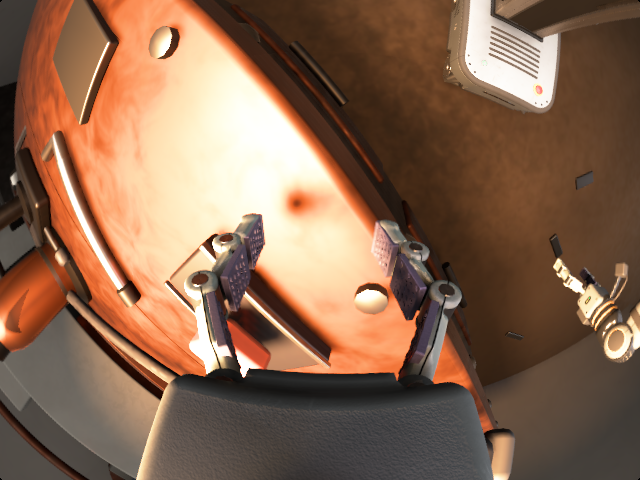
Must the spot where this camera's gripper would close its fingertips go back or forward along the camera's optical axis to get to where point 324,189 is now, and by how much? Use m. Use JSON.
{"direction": "forward", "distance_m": 0.026}

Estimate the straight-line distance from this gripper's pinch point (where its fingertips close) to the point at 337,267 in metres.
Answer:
0.063

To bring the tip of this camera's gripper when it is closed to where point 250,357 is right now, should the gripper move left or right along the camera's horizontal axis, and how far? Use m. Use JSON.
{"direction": "left", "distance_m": 0.062}

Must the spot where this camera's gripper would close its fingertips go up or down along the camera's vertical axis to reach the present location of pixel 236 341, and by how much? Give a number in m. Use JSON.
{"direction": "down", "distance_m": 0.085}

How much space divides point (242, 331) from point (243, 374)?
1.80 inches

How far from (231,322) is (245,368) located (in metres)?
0.044

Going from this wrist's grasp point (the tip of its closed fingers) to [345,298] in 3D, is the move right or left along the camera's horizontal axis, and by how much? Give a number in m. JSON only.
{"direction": "right", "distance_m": 0.021}

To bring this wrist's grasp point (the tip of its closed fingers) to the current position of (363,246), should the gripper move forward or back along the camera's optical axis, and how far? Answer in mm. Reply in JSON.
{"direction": "forward", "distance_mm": 42}

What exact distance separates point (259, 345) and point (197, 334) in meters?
0.068

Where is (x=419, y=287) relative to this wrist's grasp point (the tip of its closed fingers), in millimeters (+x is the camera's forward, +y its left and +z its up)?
(-47, -40, -19)

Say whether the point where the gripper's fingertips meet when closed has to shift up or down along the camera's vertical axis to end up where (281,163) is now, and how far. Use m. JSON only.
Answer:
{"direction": "up", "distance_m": 0.055}

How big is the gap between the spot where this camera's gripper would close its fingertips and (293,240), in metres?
0.059

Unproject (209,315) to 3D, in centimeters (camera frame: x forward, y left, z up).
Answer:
(7.7, 4.0, -2.7)

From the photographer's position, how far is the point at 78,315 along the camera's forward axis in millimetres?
778

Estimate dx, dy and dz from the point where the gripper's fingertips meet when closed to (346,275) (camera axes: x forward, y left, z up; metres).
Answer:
(0.060, -0.020, -0.029)

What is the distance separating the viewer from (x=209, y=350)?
69 millimetres

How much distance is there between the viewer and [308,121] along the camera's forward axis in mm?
156

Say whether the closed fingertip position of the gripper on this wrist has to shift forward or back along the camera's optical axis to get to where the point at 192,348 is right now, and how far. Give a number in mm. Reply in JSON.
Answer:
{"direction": "forward", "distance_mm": 57}

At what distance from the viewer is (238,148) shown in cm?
16.3

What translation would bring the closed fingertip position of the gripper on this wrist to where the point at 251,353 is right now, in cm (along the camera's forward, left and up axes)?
(4.8, 6.2, -9.8)
